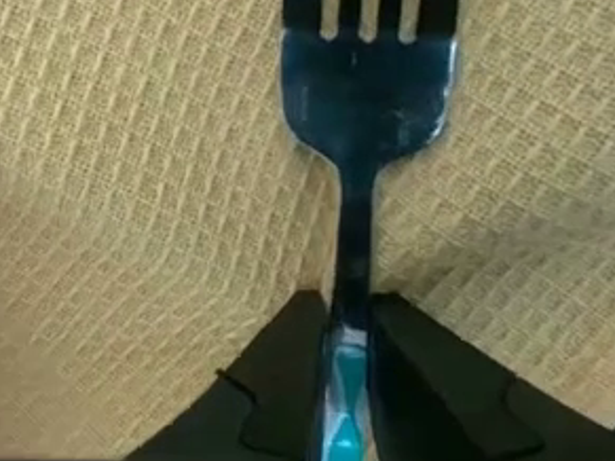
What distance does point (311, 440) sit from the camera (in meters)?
0.070

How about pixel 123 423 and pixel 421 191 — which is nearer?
pixel 421 191

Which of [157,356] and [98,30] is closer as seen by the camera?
[98,30]

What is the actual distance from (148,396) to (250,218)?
37 mm

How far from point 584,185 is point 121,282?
6.6 cm

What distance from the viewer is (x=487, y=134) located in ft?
0.279

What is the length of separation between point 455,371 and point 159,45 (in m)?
0.052

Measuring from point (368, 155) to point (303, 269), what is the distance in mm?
19

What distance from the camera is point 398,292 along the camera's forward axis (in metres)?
0.095

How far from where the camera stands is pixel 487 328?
3.82 inches

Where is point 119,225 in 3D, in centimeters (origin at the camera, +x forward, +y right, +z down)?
(9.3, -2.6, -0.1)

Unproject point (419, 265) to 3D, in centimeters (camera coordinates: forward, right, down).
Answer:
(9.3, 1.5, 0.5)

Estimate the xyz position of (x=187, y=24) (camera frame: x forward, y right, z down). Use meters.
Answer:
(0.082, -0.015, -0.025)

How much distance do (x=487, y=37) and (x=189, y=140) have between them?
0.039m

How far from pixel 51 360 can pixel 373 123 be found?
2.51 inches

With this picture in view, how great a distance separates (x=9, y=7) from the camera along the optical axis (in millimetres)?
85

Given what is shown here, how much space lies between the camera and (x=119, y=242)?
0.096m

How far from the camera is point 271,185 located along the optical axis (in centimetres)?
9.0

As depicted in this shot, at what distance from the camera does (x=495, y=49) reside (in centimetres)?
8.1

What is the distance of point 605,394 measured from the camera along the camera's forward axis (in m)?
0.102

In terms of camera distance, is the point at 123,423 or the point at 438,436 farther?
the point at 123,423
